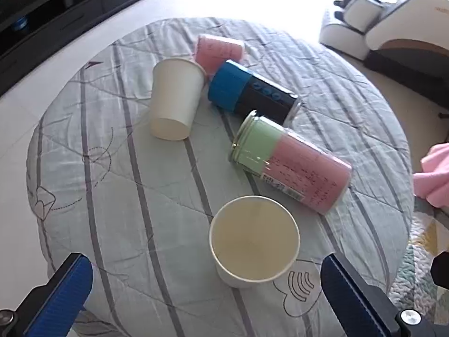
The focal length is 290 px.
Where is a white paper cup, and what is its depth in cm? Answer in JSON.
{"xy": [177, 79], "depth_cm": 34.1}
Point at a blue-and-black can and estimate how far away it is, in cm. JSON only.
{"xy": [235, 90], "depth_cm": 35.3}
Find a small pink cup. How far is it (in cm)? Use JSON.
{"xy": [214, 49], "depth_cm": 38.4}
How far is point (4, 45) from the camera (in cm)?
119.7
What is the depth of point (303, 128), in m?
0.39
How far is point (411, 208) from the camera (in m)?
0.35
